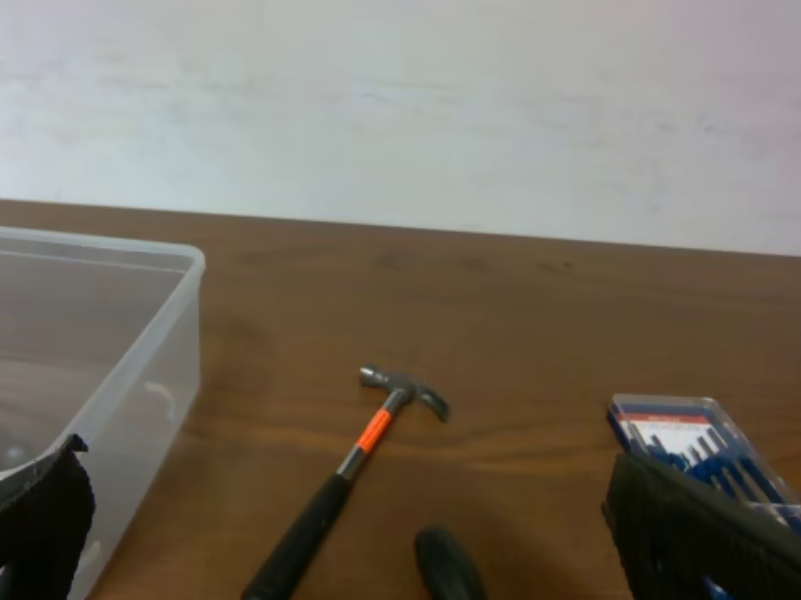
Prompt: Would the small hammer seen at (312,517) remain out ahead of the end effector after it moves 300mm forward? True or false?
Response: false

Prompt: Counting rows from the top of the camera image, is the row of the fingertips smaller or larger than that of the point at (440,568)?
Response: smaller

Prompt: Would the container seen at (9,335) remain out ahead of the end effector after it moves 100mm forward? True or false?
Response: true

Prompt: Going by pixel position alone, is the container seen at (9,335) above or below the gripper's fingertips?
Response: above

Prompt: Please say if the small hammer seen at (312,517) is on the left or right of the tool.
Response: left

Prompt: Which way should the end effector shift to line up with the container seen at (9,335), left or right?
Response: left

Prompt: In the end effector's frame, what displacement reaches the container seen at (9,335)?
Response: left 231mm; down 106mm; forward 251mm

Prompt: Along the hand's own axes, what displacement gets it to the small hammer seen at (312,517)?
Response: left 17mm; down 151mm; forward 137mm

